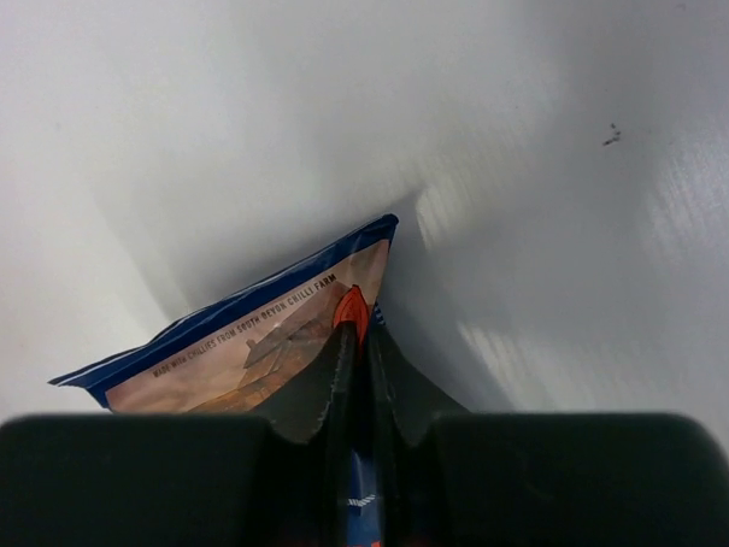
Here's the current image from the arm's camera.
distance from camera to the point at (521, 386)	5.9 in
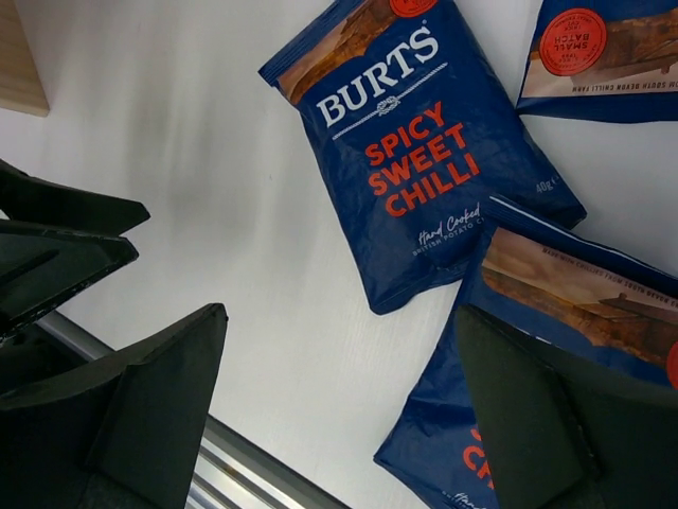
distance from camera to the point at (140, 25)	15.3 in
